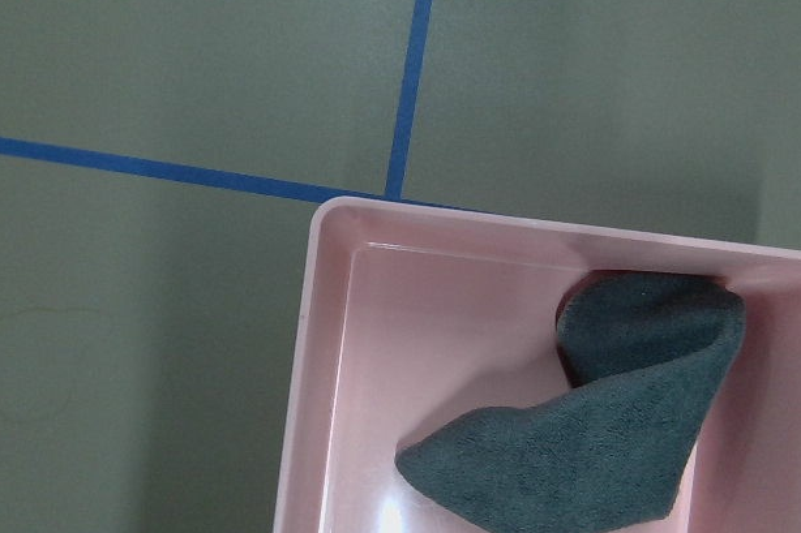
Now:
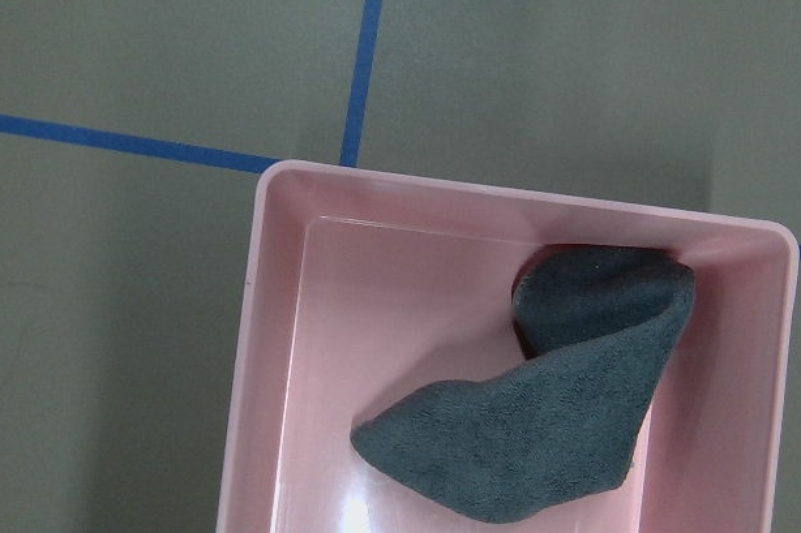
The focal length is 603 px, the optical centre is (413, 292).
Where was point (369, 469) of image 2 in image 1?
[413, 493]
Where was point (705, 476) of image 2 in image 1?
[755, 508]
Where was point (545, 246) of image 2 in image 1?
[591, 272]
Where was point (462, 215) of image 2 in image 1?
[508, 244]
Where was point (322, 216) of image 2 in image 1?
[368, 243]
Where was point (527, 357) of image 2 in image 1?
[573, 385]
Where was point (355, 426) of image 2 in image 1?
[400, 450]
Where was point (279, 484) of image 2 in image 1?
[325, 505]
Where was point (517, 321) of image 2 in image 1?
[561, 347]
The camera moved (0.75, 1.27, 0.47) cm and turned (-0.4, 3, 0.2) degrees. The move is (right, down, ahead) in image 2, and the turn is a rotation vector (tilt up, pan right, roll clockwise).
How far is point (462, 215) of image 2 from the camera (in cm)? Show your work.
In image 1: (508, 244)
Lens distortion: small
With the camera's turn undone = (508, 244) rotated by (0.4, -3, -0.2) degrees = (476, 240)
Disparity in y = 240 - 215 = 25 px
Pixels from centre = 240 - 292 = -52 px
Depth = (focal length * move down - pixels from centre * move ahead) / disparity = (603 * 1.27 - (-52) * 0.47) / 25 = (765.81 - (-24.44)) / 25 = 790.25 / 25 = 31.6 cm
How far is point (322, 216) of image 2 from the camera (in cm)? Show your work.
In image 1: (368, 243)
Lens distortion: small
With the camera's turn undone = (368, 243) rotated by (0.4, -3, -0.2) degrees = (336, 239)
Disparity in y = 239 - 216 = 23 px
Pixels from centre = 239 - 292 = -53 px
Depth = (focal length * move down - pixels from centre * move ahead) / disparity = (603 * 1.27 - (-53) * 0.47) / 23 = (765.81 - (-24.91)) / 23 = 790.72 / 23 = 34.4 cm
